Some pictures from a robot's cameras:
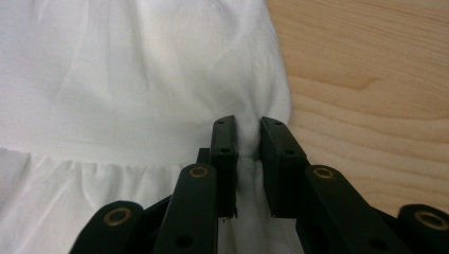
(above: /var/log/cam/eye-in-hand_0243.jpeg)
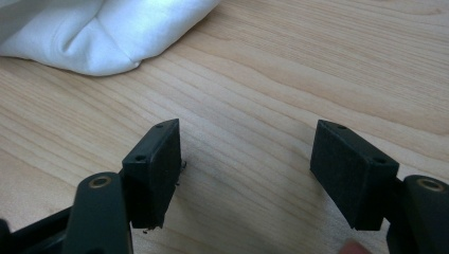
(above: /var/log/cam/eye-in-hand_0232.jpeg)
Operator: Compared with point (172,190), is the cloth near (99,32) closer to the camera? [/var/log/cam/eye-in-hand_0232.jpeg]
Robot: No.
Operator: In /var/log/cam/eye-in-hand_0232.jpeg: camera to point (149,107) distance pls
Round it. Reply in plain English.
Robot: Approximately 13 centimetres.
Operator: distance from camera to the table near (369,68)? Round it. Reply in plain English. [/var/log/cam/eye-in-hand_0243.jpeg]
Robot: About 14 centimetres.
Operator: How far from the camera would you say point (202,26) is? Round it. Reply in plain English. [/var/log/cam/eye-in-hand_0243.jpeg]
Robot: Around 14 centimetres.
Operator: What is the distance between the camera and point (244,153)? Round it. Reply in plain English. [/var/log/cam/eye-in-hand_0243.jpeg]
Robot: That's 10 centimetres.
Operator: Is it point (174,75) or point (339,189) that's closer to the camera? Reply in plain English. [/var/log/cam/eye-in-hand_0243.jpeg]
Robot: That's point (339,189).
